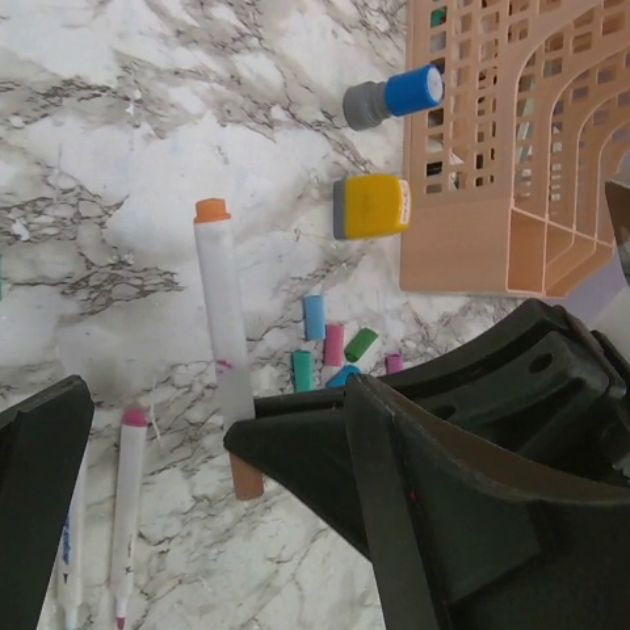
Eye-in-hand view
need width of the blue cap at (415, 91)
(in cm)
2.6 cm
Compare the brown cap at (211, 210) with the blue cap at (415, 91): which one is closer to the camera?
the brown cap
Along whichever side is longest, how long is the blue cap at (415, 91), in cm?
3.8 cm
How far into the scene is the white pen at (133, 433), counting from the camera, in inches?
10.2 in
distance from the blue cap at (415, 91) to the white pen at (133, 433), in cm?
28.3 cm
